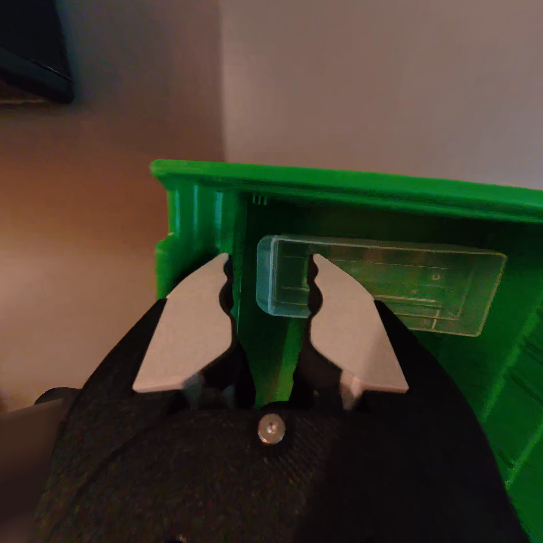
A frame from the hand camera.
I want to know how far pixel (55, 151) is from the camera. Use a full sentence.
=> The distance between the lens and pixel (55, 151) is 19.4 cm.
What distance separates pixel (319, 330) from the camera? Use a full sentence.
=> The camera sees pixel (319, 330) at a depth of 7.9 cm.
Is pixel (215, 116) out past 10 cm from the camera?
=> yep
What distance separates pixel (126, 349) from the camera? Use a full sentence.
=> The estimated depth of pixel (126, 349) from the camera is 7.1 cm.
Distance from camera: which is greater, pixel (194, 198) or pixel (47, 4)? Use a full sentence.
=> Comparing pixel (194, 198) with pixel (47, 4), the object at greater depth is pixel (47, 4).
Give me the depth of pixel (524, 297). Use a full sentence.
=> The camera is separated from pixel (524, 297) by 14.0 cm.
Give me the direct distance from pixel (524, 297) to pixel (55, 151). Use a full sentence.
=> A string stretched from pixel (524, 297) to pixel (55, 151) would measure 36.2 cm.
